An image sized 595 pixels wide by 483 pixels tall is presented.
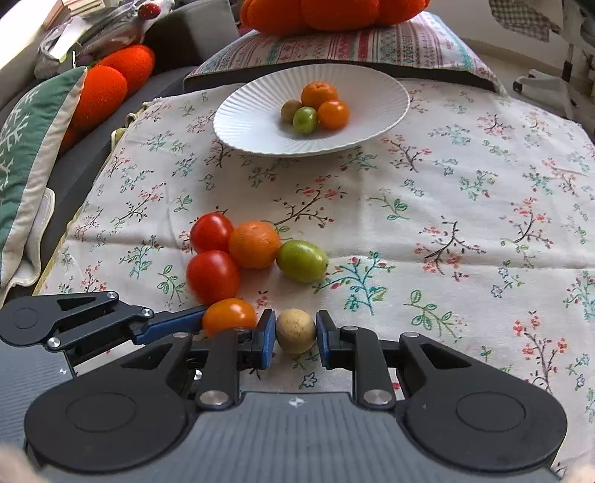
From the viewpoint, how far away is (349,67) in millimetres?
298

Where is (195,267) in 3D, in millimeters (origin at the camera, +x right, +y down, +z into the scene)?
(-69, 11, 184)

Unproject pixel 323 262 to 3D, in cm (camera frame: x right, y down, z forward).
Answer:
(1.8, 0.7, 17.9)

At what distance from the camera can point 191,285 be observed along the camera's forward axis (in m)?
0.186

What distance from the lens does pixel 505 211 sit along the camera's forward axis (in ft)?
0.617

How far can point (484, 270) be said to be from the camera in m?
0.166

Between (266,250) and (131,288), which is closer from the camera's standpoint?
(266,250)

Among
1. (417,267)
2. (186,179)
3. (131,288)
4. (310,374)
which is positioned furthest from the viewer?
(186,179)

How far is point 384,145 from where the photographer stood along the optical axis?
10.22 inches

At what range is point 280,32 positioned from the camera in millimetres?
363

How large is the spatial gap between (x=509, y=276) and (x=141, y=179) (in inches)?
16.16

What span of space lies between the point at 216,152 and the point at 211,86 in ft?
0.752

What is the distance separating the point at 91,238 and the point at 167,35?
542 millimetres

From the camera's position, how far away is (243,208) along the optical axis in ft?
0.808

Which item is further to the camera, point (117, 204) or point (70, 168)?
point (70, 168)

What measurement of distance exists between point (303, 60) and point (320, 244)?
0.324m

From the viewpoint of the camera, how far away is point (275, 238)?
0.193 meters

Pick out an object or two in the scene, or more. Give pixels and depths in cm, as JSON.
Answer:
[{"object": "white plate", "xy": [253, 123], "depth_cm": 28.8}]
